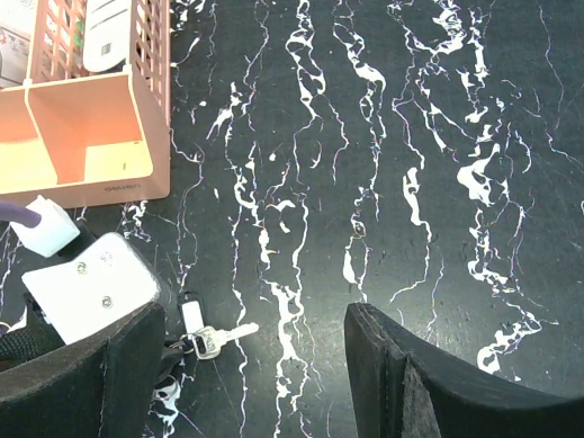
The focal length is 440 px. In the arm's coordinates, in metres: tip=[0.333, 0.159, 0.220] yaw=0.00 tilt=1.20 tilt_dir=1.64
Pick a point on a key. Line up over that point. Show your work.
Key: pixel (213, 338)
Going straight down, the gripper lands at: (301, 363)
Offset right in the picture ≈ -0.069 m
Offset up in the picture ≈ 0.020 m
Picture right, in the arm's axes = (cos(yaw), sin(yaw)) = (cos(0.00), sin(0.00)) = (1.000, 0.000)
Picture up, in the arm's axes = (-sin(yaw), cos(yaw)) = (0.000, 1.000)
Move = offset right * picture right + offset up * picture up = -0.069 * (1.000, 0.000) + 0.020 * (0.000, 1.000) = (-0.069, 0.020) m
Target = tip + move = (0.333, 0.159) + (-0.069, 0.020) = (0.264, 0.179) m
Distance to move = sqrt((-0.069)^2 + 0.020^2) = 0.072 m
Lined up to begin with (within 0.02 m)? 0.072 >= 0.02, so no
